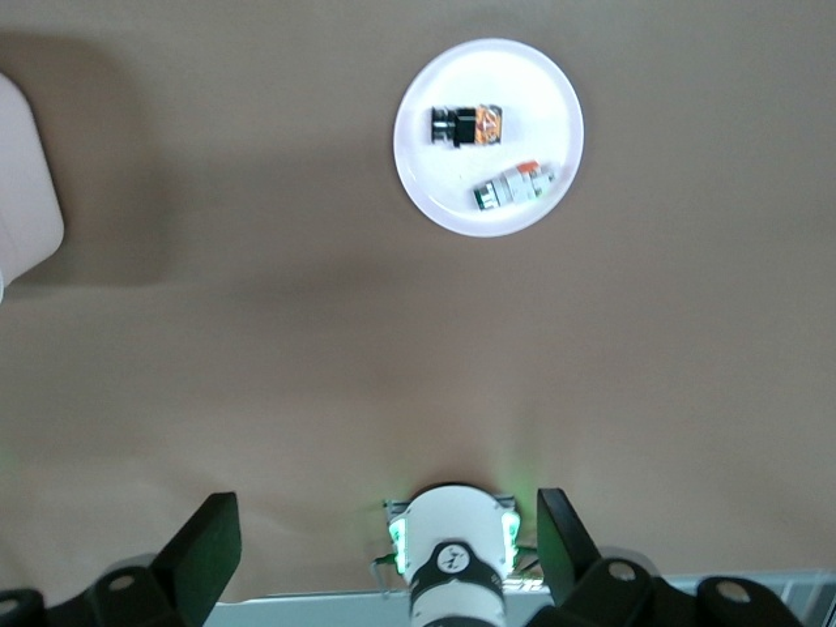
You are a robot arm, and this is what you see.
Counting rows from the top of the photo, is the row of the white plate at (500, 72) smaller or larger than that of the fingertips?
smaller
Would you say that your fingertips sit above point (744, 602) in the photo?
yes
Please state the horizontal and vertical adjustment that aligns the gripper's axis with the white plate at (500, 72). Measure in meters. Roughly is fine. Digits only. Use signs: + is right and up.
+0.09, +0.25
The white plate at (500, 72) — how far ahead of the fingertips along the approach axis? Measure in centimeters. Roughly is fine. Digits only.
34
